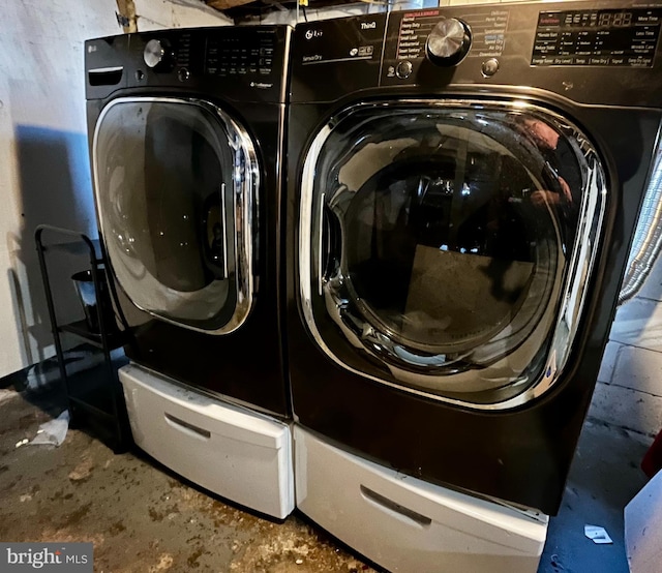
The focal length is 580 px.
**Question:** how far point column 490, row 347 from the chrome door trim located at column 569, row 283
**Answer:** 0.192m

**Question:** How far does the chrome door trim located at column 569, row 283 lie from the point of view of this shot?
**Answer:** 0.959m

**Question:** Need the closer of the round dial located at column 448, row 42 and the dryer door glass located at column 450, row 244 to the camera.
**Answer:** the round dial

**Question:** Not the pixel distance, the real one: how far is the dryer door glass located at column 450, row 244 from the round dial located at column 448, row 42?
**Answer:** 0.348m

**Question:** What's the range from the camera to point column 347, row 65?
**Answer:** 1.035m

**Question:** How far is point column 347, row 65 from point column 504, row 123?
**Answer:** 0.300m

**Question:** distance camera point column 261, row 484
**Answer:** 1.411m

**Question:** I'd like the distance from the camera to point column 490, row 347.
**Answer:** 1.075m

